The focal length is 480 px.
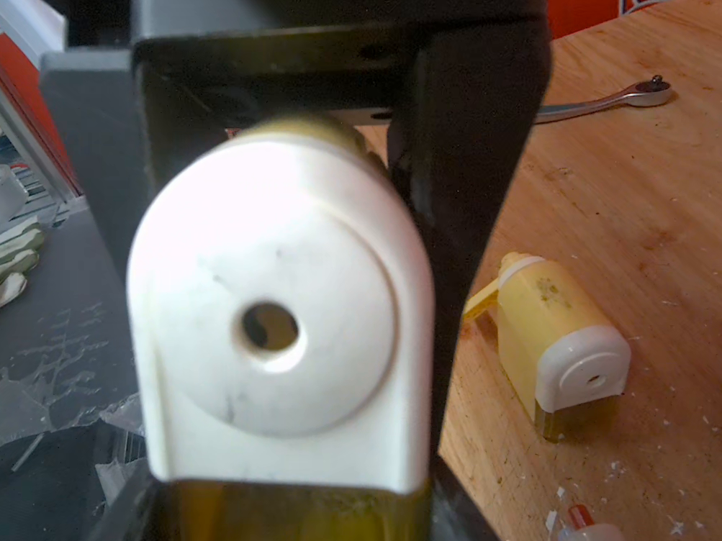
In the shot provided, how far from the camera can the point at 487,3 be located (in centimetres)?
6.9

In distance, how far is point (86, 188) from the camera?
0.081 meters

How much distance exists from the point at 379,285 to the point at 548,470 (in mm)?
302

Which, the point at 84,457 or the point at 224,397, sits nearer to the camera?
the point at 224,397

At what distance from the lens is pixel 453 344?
8.9 centimetres

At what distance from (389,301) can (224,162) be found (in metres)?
0.027

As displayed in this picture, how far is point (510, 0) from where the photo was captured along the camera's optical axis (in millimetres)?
69

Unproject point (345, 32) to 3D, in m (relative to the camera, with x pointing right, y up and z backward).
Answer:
(-0.002, 0.034, -0.070)

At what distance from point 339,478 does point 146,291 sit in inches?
1.54

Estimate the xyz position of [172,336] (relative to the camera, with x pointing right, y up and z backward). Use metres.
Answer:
(-0.026, -0.008, -0.065)

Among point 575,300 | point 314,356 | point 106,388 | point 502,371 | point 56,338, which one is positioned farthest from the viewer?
point 56,338

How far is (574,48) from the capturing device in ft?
2.039

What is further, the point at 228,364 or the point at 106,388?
the point at 106,388

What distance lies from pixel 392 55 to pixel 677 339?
14.09 inches

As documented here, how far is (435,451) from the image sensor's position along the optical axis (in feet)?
0.310

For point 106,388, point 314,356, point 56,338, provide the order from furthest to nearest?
point 56,338
point 106,388
point 314,356

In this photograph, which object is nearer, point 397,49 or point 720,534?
point 397,49

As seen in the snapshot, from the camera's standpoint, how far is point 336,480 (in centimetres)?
7.7

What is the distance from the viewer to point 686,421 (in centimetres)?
33.0

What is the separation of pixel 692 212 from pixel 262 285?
0.462 m

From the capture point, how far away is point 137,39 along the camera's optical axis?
6.9 centimetres

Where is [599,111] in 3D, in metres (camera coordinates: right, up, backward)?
(0.246, 0.158, -0.533)

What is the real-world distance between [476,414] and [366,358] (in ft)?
1.000
